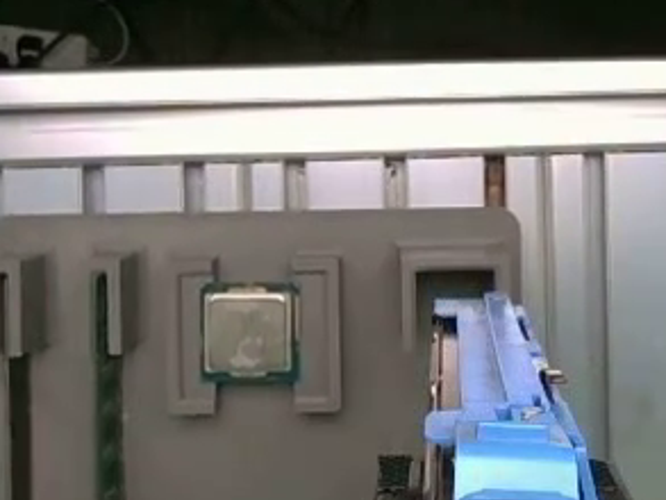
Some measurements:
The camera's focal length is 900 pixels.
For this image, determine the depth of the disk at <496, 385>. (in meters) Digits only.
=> 0.168
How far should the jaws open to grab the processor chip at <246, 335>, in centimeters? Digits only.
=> 3.6
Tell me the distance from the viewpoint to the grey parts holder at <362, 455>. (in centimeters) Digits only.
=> 34.8
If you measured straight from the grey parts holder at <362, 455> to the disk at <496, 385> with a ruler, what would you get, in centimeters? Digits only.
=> 20.0
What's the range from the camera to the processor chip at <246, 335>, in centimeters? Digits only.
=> 33.7
